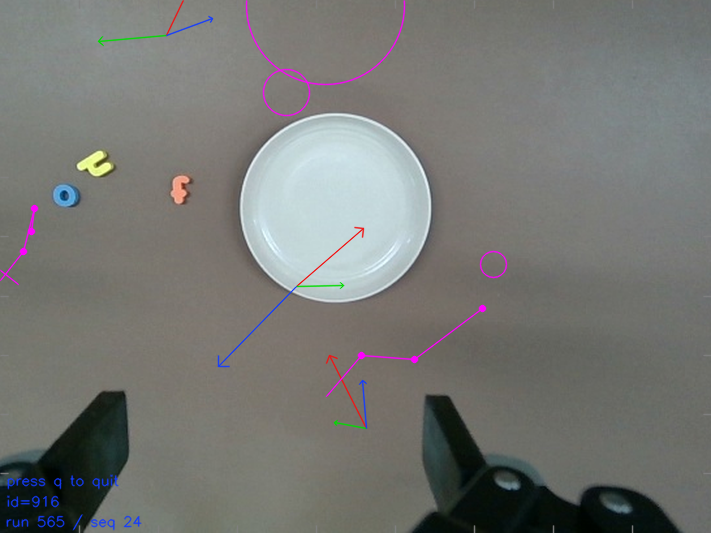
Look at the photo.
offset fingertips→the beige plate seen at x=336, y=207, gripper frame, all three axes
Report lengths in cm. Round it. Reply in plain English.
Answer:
The beige plate seen at x=336, y=207 is 4 cm right, 3 cm up and 39 cm forward.
